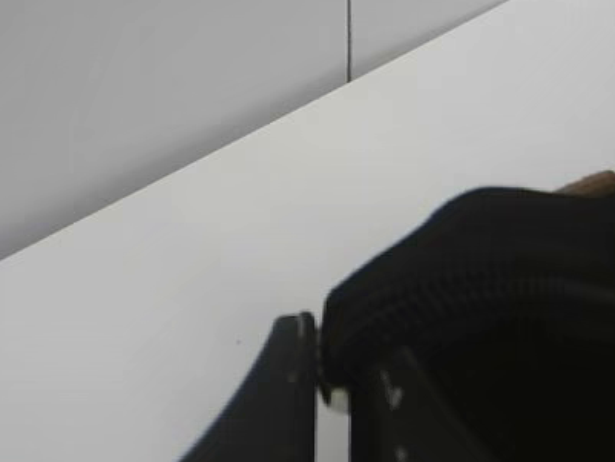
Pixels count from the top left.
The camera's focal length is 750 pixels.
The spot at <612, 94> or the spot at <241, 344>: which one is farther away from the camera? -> The spot at <612, 94>.
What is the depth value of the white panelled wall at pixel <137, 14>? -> About 47 cm.
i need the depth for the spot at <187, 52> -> About 51 cm.
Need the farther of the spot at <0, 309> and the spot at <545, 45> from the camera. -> The spot at <545, 45>.
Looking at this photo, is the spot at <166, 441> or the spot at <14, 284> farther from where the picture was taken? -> The spot at <14, 284>.
